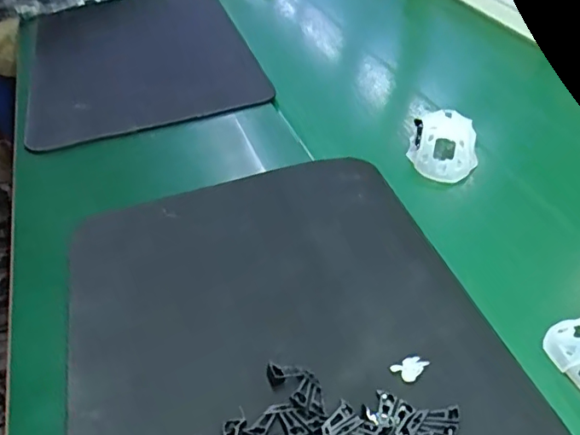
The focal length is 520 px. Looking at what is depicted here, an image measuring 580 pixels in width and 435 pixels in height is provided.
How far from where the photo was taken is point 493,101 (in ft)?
4.248

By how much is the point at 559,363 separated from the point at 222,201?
305 millimetres

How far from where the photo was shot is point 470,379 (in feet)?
1.142

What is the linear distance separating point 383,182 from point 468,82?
85.2 cm

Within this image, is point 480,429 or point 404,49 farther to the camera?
point 404,49

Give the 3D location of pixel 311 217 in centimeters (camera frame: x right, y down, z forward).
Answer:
(1.9, 0.0, 45.8)

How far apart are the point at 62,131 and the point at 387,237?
0.413 m

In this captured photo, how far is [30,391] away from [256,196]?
0.782ft

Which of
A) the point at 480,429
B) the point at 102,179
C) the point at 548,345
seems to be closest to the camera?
the point at 480,429

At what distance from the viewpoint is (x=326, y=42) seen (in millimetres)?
2746

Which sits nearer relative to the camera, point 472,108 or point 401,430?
point 401,430

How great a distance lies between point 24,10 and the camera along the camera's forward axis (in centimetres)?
89.6

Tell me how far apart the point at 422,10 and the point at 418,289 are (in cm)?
91.5

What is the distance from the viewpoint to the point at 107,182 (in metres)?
0.578

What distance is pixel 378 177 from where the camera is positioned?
53.9 cm

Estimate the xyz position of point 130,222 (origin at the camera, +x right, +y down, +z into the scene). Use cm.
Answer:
(-15.0, 0.4, 49.7)

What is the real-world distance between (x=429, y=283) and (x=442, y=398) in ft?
0.345

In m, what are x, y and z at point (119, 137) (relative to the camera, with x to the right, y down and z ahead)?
(-0.197, -0.092, 0.607)

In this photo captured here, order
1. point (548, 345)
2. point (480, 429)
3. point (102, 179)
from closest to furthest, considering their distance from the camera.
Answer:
point (480, 429)
point (548, 345)
point (102, 179)

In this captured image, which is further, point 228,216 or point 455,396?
point 228,216

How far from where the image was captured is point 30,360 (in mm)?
403

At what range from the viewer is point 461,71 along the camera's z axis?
4.084 feet

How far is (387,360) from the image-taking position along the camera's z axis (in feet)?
1.201
